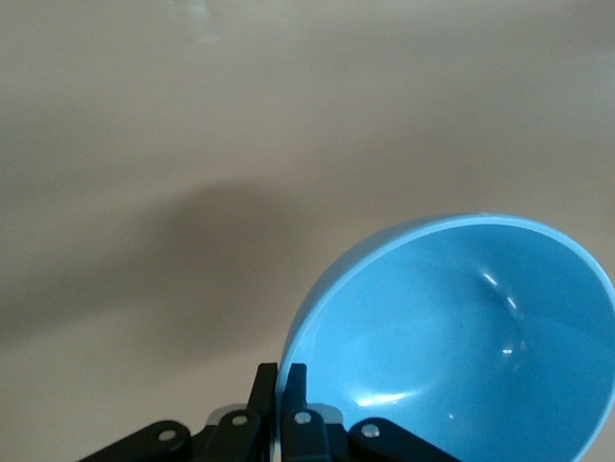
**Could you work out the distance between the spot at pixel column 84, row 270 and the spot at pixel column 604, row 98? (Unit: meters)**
approx. 0.472 meters

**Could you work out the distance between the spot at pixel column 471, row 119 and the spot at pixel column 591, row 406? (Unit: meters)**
approx. 0.249 meters

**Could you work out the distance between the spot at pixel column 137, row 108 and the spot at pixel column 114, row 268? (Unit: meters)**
approx. 0.107 meters

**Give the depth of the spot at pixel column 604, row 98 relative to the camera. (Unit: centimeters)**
approx. 38.6 centimeters

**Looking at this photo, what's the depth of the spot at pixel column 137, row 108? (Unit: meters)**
approx. 0.247 meters

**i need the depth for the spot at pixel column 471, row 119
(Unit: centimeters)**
approx. 33.9 centimeters

